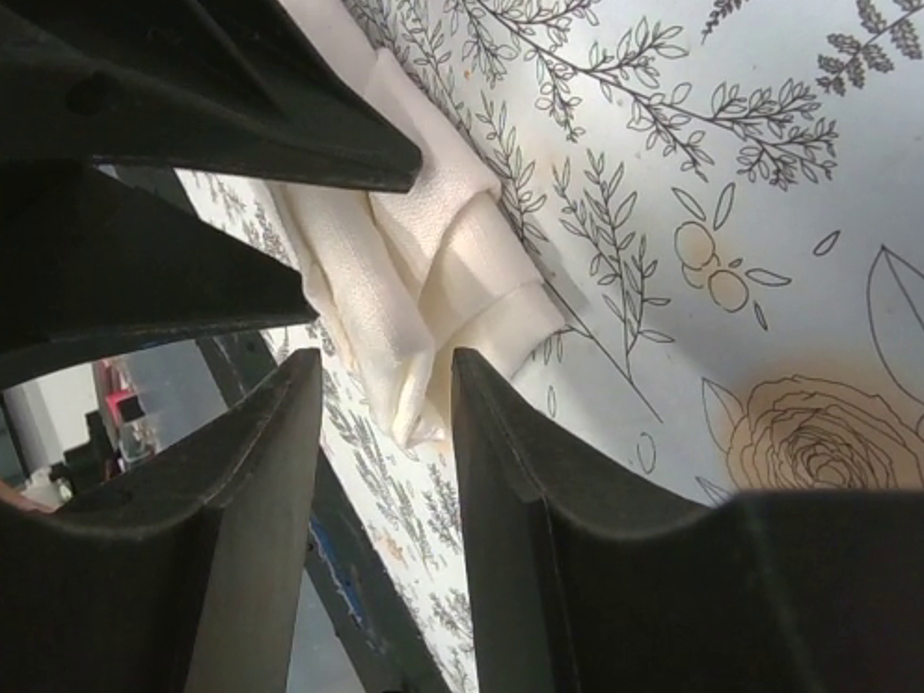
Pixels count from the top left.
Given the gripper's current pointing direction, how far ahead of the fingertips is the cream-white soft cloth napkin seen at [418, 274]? 3.7 cm.
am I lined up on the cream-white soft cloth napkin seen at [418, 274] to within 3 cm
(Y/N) Y.
